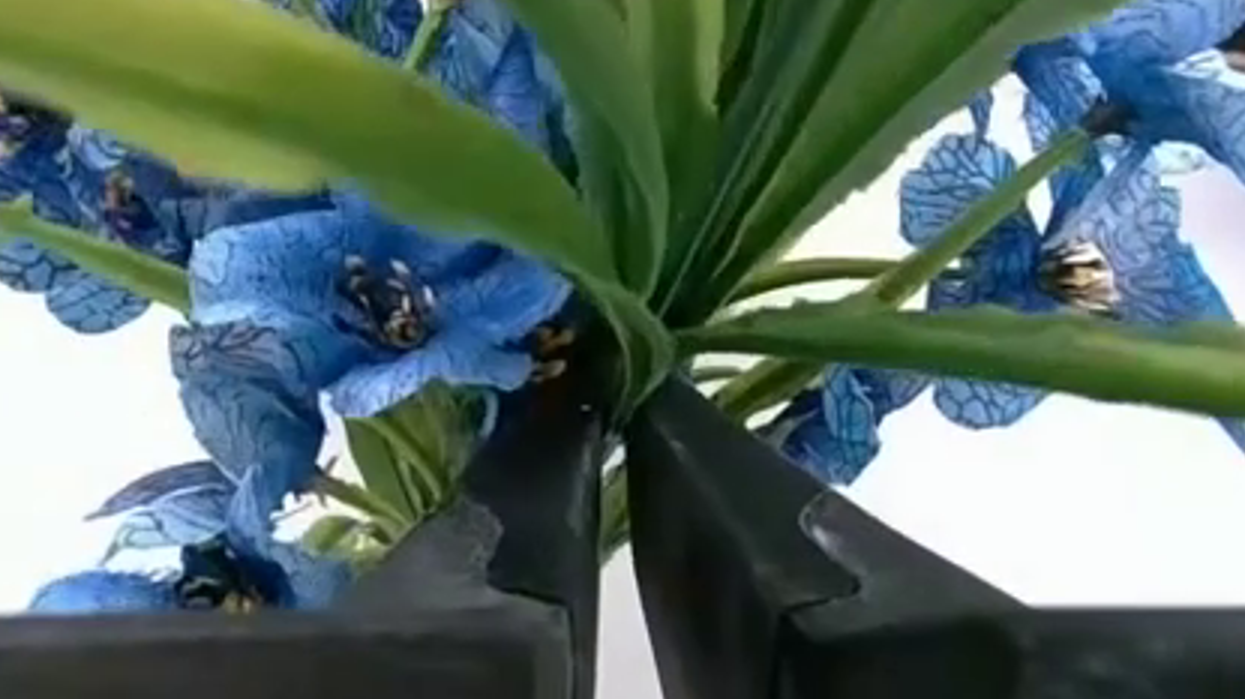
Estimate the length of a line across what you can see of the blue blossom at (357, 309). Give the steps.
Physical size ≈ 3.6 cm
Edge pixels: (197, 255), (532, 369)
Size in the image = √((532 - 197)² + (369 - 255)²) = 354 px
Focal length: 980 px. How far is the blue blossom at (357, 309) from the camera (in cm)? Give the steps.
Depth = focal length × physical size / size in the image = 980 × 3.6 / 354 = 10.0 cm
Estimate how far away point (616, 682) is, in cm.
30.9
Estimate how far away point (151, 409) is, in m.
0.37
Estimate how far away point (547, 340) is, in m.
0.10
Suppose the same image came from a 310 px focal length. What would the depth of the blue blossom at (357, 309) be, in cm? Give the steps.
Depth = focal length × physical size / size in the image = 310 × 3.6 / 354 = 3.2 cm
